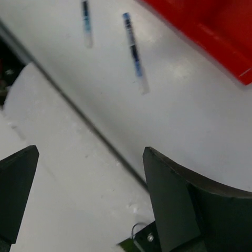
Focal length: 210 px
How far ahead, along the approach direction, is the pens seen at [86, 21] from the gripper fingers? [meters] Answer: Approx. 0.314 meters.
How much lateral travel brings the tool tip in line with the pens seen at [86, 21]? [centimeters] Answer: It comes to 1.6 centimeters to the left.
